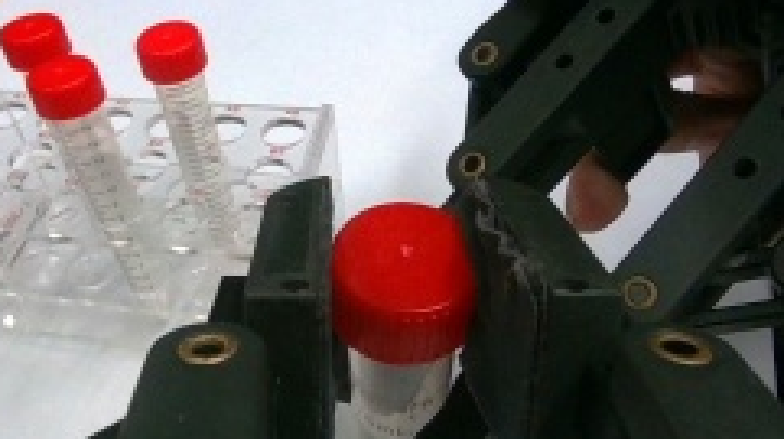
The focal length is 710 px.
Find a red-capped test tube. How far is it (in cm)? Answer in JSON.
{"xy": [170, 47], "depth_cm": 21.7}
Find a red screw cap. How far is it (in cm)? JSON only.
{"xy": [398, 261], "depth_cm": 8.4}
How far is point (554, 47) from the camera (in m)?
0.129
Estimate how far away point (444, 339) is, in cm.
8.4
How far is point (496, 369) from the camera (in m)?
0.083
